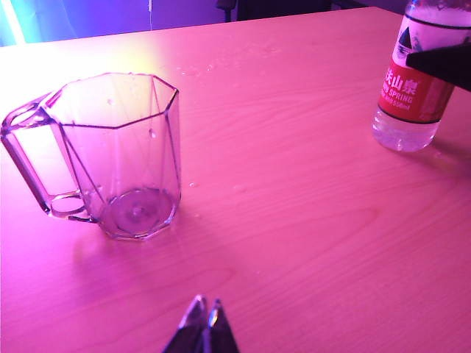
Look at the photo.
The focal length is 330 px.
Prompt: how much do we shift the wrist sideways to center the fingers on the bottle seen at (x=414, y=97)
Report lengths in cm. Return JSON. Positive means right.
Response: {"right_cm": 17.2}

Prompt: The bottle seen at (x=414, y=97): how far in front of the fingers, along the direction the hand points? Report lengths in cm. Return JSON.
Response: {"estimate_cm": 25.4}

